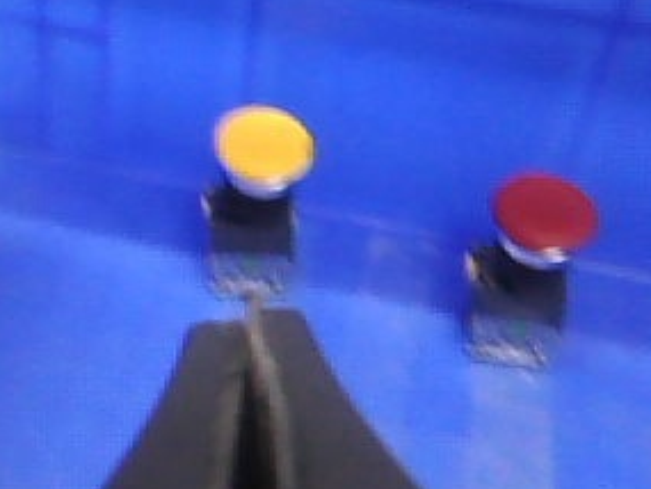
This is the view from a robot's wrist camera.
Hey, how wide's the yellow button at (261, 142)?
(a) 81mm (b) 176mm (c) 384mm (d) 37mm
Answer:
d
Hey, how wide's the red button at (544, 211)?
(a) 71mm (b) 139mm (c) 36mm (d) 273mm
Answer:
c
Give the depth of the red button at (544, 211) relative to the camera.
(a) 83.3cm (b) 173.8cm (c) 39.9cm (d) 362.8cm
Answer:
c
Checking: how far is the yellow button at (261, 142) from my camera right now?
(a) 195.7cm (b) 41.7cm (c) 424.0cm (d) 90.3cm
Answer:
b
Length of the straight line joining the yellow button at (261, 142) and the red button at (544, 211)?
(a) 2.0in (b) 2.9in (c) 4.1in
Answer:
c
